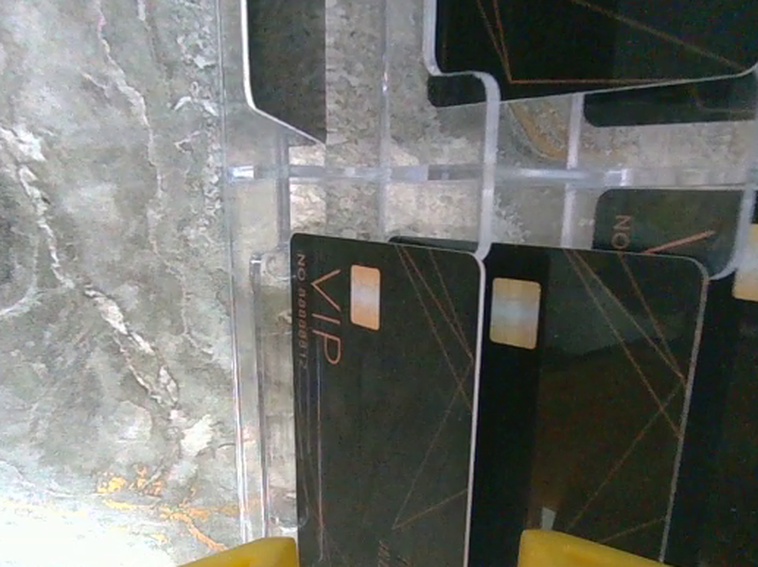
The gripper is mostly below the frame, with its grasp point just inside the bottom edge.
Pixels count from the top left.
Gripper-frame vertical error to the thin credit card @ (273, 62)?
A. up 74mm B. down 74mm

A

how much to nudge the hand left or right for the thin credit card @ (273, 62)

left 18mm

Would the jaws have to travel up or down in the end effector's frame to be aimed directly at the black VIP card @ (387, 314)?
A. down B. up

B

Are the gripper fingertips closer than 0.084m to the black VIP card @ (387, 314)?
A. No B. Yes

B

